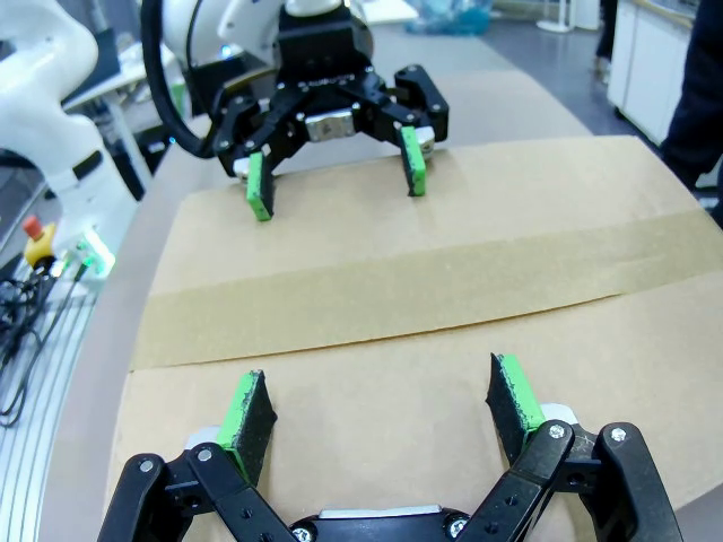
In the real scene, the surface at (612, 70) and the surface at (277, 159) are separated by 109.1 in, point to point.
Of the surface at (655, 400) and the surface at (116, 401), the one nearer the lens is the surface at (655, 400).
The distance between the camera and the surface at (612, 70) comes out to 81.6 in.
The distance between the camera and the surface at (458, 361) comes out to 5.9 in.
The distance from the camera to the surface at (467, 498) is 4.5 in.
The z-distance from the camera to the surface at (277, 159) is 10.2 in.
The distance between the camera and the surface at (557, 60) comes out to 113.5 in.
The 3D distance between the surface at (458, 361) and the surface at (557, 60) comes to 145.6 in.
